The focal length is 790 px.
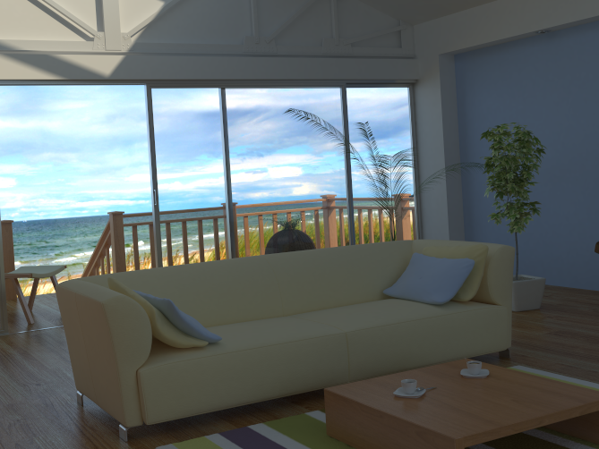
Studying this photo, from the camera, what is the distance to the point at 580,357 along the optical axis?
4608mm

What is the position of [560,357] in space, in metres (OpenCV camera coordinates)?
(1.46, 0.74, 4.63)

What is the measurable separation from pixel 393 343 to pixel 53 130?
990 centimetres

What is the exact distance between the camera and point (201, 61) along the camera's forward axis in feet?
22.5

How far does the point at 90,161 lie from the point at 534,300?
28.7ft

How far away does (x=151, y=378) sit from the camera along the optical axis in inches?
136

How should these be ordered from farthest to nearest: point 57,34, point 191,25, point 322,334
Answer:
1. point 191,25
2. point 57,34
3. point 322,334

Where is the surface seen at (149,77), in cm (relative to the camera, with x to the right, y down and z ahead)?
(-127, -125, 662)

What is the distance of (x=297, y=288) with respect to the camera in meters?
4.59

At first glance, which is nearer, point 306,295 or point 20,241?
point 306,295

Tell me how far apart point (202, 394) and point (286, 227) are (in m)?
3.94

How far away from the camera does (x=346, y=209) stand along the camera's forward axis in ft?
25.5

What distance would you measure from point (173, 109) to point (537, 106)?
320 centimetres

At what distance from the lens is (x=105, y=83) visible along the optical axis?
6461 mm

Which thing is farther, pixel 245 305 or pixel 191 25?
pixel 191 25

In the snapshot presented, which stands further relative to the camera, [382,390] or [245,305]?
[245,305]

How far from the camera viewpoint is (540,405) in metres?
3.05

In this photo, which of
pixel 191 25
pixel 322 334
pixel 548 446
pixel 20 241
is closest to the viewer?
pixel 548 446

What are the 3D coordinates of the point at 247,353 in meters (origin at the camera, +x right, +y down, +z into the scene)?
(-0.24, 0.60, 3.70)

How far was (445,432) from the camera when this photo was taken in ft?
9.17

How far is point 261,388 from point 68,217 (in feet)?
32.2

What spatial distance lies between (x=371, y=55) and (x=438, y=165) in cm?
128

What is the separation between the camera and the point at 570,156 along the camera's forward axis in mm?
6885
